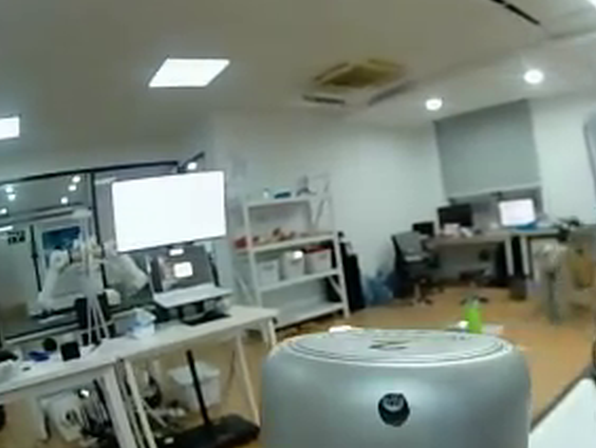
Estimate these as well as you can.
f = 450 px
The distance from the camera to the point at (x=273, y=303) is 498.9 centimeters.
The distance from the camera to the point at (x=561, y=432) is 49.0 centimeters.
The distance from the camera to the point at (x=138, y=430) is 206.4 centimeters.
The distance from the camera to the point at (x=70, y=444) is 242.8 centimeters.
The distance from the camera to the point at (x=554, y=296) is 327.4 centimeters.
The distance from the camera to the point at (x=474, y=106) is 528.6 centimeters.
